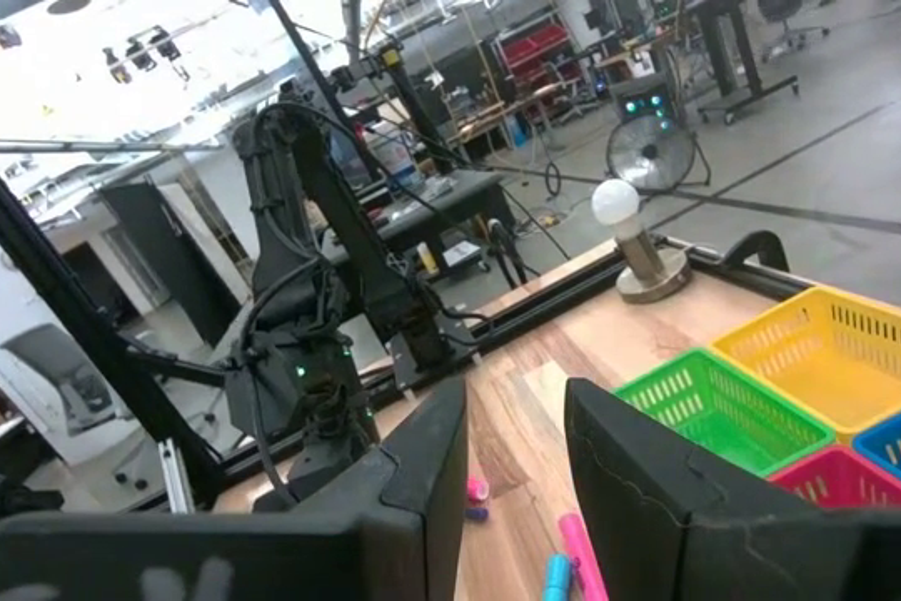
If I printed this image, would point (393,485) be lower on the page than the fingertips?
Yes.
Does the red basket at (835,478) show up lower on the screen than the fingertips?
Yes.
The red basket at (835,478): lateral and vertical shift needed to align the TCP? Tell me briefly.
That's 0.207 m right and 0.151 m down.
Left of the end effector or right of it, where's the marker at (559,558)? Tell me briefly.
My answer: right.
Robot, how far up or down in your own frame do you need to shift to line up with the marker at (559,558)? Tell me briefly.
0.252 m down relative to the gripper axis.
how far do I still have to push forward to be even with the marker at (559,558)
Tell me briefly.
0.204 m or so.
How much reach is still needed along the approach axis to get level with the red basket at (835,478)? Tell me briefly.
Still 0.163 m.
